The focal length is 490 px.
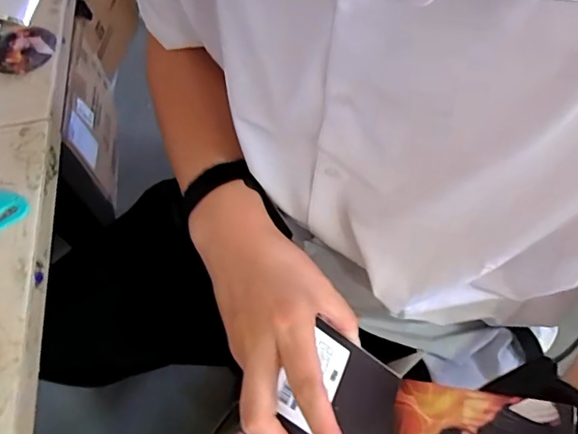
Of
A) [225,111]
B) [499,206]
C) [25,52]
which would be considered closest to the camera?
[499,206]

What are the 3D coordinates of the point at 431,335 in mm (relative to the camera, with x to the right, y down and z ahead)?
(141, 114, 484)

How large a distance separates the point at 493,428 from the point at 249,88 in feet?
0.945

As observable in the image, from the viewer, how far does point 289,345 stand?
0.326 m

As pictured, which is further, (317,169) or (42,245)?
(42,245)

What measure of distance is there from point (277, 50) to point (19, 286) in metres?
0.282

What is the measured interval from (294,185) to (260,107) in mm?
78

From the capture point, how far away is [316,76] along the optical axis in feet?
0.984

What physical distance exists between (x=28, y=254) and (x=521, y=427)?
0.396m

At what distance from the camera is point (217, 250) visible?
38.0cm

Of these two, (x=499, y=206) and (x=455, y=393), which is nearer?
(x=499, y=206)

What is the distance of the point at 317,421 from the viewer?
307mm

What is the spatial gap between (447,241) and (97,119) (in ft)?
3.637

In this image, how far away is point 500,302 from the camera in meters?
0.425

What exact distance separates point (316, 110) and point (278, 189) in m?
0.095

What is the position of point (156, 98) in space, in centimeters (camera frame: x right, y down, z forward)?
(-12.6, -11.6, 46.6)

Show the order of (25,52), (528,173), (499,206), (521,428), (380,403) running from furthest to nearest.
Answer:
(25,52)
(380,403)
(521,428)
(499,206)
(528,173)

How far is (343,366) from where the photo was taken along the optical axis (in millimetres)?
377

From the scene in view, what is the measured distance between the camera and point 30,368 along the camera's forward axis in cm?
37.9

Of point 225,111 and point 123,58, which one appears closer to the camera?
point 225,111

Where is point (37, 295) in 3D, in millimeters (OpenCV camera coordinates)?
(-203, 61, 408)

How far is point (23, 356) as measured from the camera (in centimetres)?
37.7

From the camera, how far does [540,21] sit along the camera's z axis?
19.9 cm
